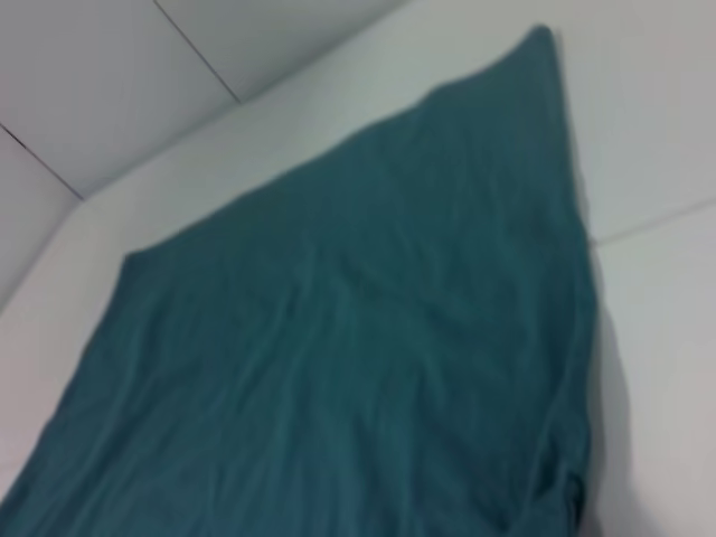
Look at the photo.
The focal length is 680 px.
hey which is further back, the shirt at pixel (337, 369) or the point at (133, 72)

point at (133, 72)

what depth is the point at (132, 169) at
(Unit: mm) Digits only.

1113

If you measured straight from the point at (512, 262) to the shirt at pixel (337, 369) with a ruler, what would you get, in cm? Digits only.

12.5

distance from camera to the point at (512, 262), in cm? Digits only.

39.4

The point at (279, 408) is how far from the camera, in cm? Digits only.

42.9

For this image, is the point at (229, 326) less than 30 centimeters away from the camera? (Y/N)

N.

